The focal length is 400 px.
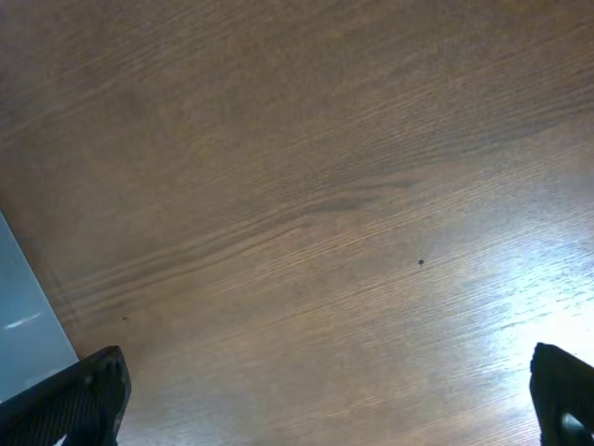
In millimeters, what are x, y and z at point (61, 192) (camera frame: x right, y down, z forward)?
(-214, -28, 377)

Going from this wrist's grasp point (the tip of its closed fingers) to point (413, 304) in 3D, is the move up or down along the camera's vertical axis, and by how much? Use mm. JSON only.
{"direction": "down", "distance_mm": 38}

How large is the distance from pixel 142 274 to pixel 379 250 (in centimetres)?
21.9

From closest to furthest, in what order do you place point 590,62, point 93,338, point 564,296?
point 590,62
point 564,296
point 93,338

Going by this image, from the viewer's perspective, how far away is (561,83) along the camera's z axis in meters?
0.31

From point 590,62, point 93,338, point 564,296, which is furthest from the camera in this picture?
point 93,338

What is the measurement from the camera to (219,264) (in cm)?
37.1

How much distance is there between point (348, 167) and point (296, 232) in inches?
2.85

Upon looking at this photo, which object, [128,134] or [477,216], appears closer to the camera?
[477,216]

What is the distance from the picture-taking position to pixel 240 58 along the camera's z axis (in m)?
0.34

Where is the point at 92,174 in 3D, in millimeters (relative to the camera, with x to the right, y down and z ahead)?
(-183, -44, 370)

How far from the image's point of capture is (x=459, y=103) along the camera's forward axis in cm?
32.0

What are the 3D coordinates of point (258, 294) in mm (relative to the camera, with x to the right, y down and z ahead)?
(-35, 65, 372)

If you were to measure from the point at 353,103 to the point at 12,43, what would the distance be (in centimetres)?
29.7

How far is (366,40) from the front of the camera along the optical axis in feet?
1.05

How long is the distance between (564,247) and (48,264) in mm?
469

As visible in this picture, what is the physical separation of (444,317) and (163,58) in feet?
1.09

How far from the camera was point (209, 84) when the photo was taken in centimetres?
34.2

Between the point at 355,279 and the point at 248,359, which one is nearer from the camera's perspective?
the point at 355,279

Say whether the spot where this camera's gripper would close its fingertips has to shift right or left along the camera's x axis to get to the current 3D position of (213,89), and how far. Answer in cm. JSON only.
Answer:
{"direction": "left", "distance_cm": 7.5}

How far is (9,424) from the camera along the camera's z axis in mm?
65

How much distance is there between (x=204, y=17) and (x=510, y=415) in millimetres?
447

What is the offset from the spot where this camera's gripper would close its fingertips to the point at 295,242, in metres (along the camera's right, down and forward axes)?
(-0.007, -0.017, 0.264)

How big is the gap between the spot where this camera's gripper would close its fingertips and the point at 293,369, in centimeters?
30.6

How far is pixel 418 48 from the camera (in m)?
0.32

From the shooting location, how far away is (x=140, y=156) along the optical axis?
0.36 meters

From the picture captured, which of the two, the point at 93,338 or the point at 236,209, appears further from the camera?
the point at 93,338
